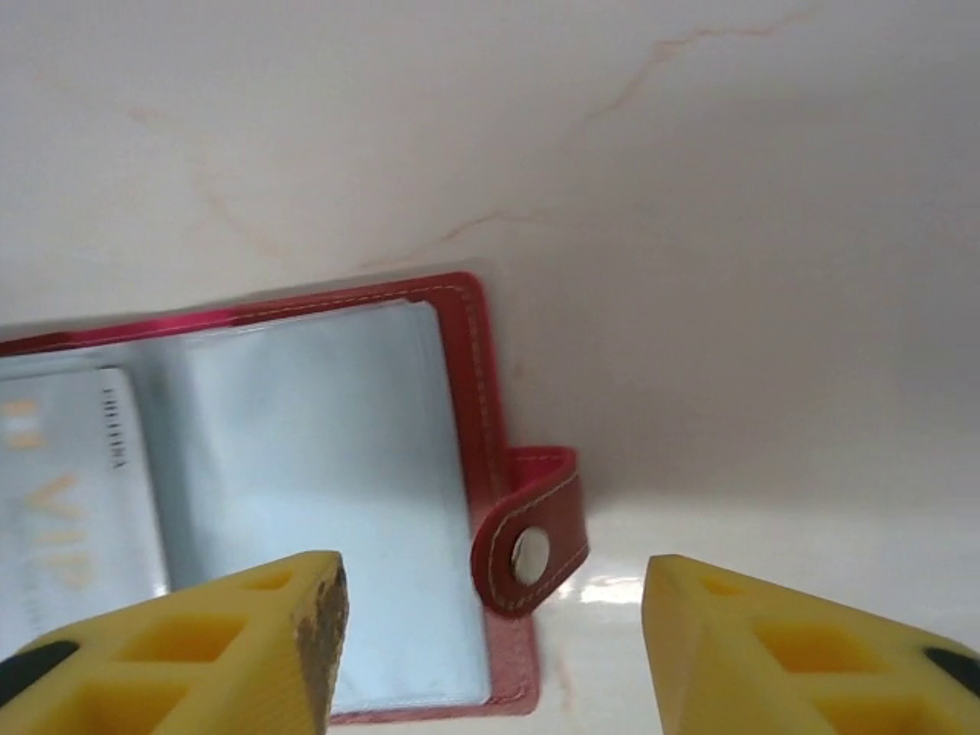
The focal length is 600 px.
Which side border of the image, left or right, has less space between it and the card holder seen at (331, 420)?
left
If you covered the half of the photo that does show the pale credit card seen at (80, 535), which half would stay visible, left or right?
right
